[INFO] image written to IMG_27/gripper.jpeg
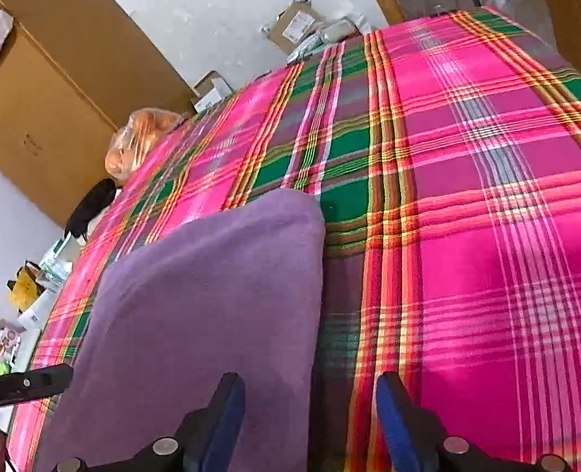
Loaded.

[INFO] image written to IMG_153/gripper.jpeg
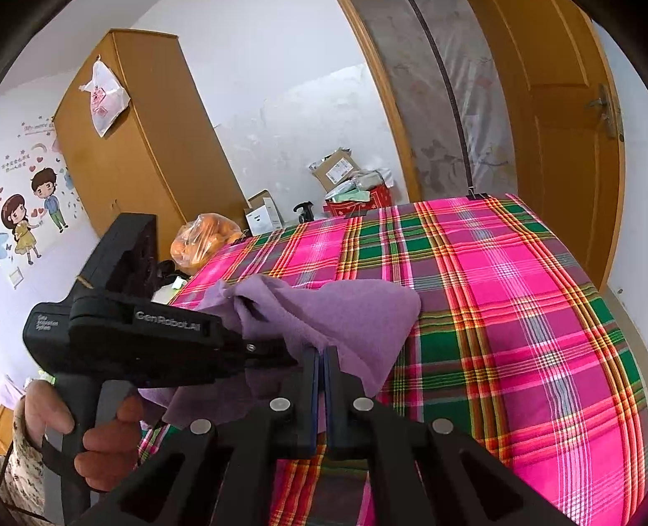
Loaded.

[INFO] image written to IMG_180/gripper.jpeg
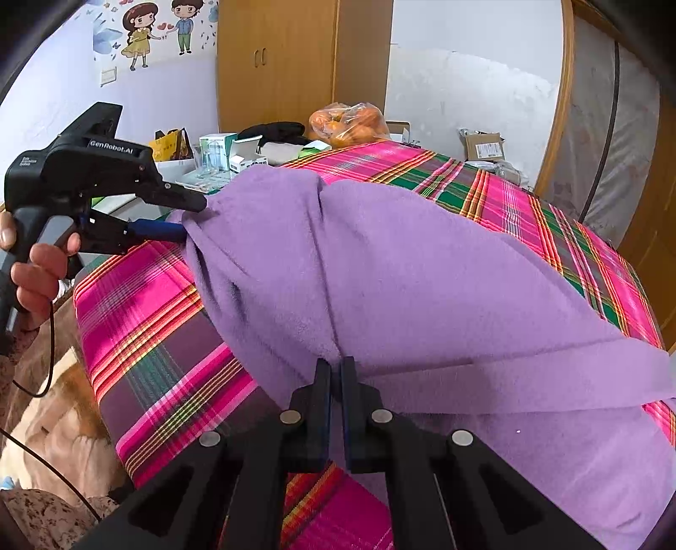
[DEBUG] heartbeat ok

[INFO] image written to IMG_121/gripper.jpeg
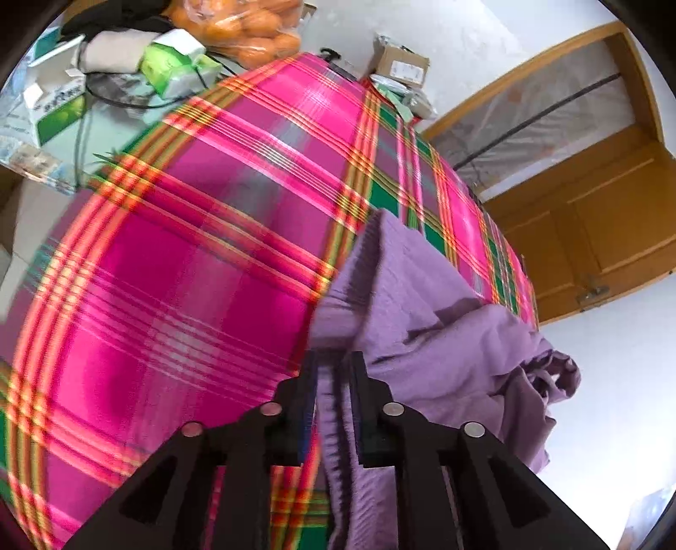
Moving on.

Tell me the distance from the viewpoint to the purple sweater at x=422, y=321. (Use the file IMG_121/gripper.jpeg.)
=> roughly 17 cm
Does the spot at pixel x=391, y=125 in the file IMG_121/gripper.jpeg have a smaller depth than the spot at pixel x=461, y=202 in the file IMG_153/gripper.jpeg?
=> yes
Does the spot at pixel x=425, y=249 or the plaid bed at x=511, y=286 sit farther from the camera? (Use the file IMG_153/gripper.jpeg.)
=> the spot at pixel x=425, y=249
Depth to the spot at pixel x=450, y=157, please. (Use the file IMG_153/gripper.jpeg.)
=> roughly 141 cm
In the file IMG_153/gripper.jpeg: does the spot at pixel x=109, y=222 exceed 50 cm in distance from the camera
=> yes
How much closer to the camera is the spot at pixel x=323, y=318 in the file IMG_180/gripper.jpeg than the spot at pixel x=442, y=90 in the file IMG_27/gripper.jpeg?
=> 14 cm
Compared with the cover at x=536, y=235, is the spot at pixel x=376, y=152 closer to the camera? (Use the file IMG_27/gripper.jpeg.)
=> no
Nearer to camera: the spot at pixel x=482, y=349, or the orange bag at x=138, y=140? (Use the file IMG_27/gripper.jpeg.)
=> the spot at pixel x=482, y=349
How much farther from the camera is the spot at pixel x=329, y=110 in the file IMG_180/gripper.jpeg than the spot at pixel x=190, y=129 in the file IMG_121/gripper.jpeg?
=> 63 cm
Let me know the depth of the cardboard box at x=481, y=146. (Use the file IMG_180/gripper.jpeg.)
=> roughly 96 cm
